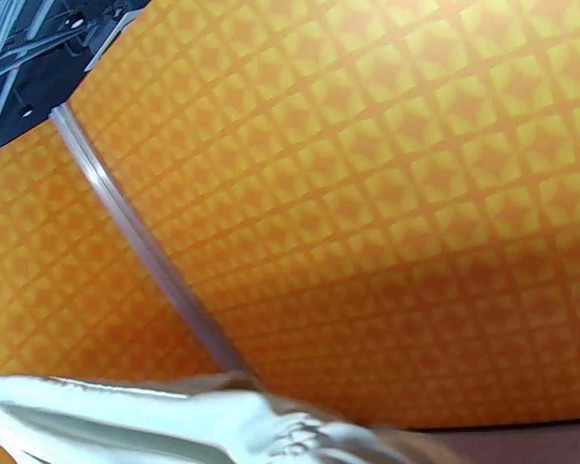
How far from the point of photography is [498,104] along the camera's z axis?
0.464 m

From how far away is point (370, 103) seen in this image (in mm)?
546

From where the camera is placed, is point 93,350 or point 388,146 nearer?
point 388,146

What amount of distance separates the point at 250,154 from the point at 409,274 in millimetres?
294

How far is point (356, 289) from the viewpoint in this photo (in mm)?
715

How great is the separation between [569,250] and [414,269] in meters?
0.225

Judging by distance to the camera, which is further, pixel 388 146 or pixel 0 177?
pixel 0 177

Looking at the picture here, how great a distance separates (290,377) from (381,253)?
412 millimetres

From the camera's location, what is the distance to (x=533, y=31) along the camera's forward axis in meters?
0.399

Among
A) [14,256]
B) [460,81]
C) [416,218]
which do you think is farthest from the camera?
[14,256]

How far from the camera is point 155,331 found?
94.5 centimetres

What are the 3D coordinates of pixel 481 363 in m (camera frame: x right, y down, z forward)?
(0.304, 0.204, 0.662)

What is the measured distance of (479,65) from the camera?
1.481 feet

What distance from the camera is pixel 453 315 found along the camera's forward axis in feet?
2.123

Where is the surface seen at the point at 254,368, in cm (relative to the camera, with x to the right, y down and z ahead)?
(-7.8, 30.0, 98.6)

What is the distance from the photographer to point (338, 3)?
0.492m

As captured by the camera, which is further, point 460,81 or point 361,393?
point 361,393

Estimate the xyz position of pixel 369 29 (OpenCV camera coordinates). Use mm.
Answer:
(90, -239, 492)

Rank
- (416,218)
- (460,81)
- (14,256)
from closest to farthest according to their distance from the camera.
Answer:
(460,81) < (416,218) < (14,256)

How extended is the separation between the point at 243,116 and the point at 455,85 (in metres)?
0.308

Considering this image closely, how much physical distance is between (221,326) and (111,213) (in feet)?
1.120

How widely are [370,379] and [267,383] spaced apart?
28.0 centimetres

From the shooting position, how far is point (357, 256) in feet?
2.235
